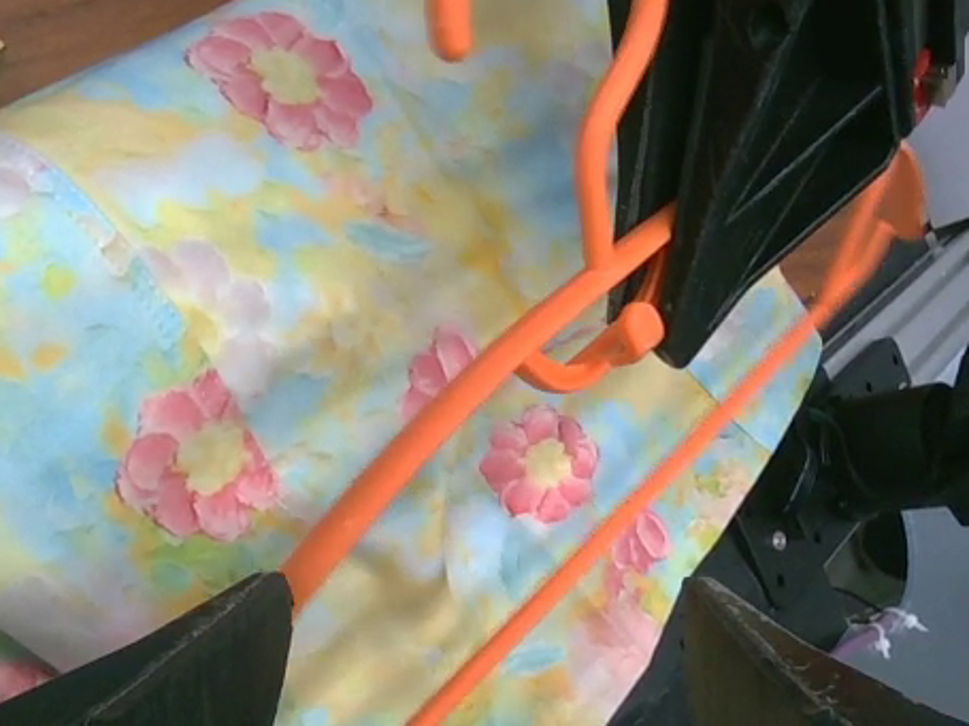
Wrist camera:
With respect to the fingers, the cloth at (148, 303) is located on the left.
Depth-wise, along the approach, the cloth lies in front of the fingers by 0.080 metres.
